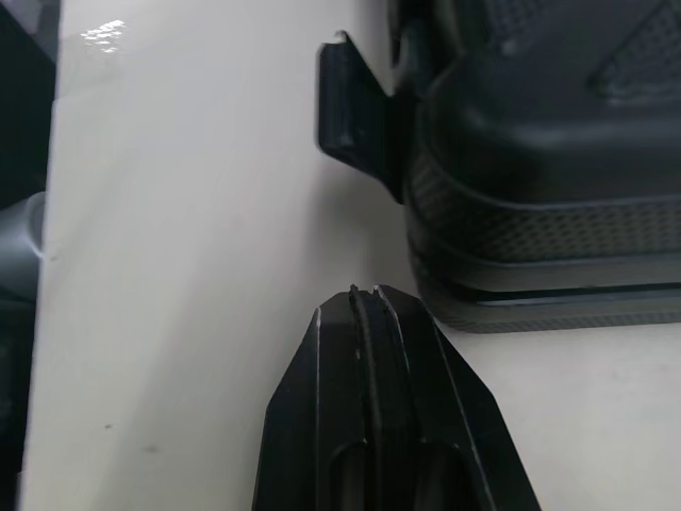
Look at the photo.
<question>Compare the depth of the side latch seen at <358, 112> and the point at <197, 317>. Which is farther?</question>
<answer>The point at <197, 317> is the more distant one.</answer>
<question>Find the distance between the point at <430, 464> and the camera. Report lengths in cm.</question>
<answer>It's 5.7 centimeters away.</answer>
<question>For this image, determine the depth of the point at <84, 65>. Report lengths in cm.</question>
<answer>I'd estimate 16.7 centimeters.</answer>
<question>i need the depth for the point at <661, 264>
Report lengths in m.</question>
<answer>About 0.063 meters.</answer>
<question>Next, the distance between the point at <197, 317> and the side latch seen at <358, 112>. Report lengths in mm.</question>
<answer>It comes to 68 millimeters.</answer>
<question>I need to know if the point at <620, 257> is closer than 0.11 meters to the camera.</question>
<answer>Yes.</answer>
